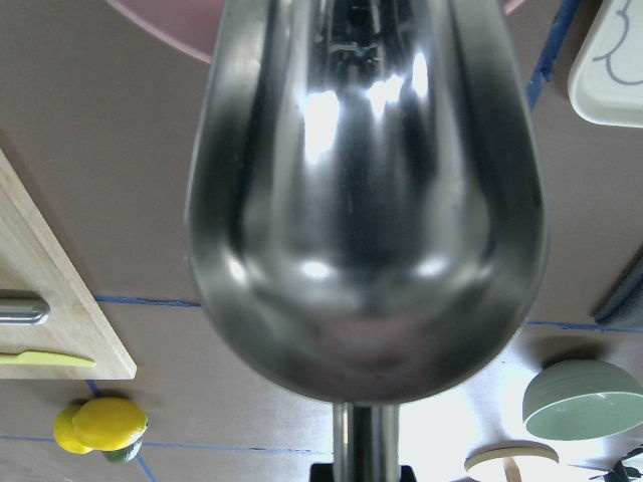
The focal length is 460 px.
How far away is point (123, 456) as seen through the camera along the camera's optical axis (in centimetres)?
64.4

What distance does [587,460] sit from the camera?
0.774 meters

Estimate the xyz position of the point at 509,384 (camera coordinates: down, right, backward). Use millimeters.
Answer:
(179, 232, -575)

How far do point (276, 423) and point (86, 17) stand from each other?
578 mm

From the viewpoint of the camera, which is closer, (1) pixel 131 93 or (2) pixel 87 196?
(1) pixel 131 93

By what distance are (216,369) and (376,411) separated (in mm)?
488

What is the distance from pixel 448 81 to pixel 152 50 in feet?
0.762

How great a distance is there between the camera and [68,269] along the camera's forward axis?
40.9cm

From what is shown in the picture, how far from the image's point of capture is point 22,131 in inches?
12.34

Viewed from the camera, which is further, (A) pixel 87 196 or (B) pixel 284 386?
(A) pixel 87 196

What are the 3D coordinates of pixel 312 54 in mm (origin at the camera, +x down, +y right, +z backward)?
(-38, -2, -94)

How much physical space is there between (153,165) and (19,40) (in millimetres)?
106

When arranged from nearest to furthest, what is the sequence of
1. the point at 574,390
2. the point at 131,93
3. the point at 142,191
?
the point at 131,93 → the point at 142,191 → the point at 574,390

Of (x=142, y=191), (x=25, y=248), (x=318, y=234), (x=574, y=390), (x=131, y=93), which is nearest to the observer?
(x=318, y=234)

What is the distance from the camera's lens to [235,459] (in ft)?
2.602

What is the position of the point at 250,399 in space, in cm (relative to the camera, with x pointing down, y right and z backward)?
(21.3, -9.6, -61.9)

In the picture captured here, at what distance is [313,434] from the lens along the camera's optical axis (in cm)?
70.6

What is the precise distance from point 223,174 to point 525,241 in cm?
6.8

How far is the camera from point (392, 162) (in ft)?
0.302

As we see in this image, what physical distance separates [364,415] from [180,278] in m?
0.353

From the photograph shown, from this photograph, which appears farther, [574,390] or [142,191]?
[574,390]

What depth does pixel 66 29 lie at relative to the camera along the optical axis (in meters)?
0.264

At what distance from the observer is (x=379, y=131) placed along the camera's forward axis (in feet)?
0.302
